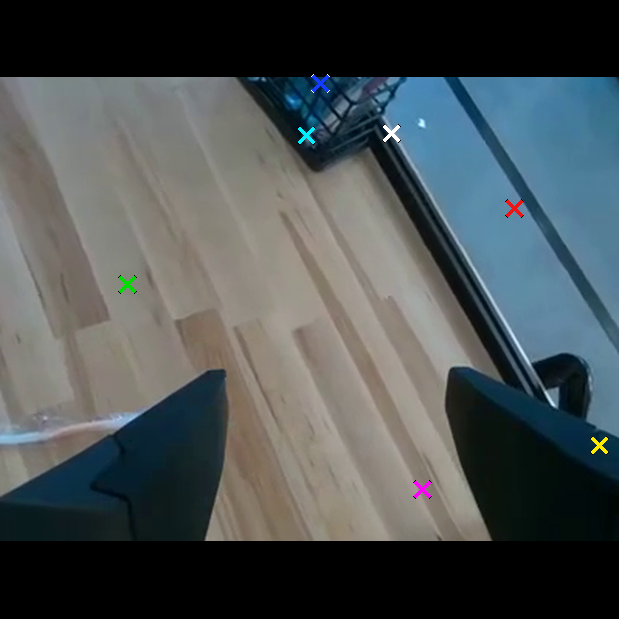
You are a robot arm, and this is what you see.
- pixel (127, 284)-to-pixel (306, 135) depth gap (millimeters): 96
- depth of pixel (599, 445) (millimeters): 71
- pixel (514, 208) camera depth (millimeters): 1890
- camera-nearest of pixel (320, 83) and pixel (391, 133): pixel (320, 83)
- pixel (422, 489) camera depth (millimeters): 435
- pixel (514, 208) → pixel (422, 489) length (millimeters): 1689
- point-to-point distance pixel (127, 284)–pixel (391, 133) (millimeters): 332
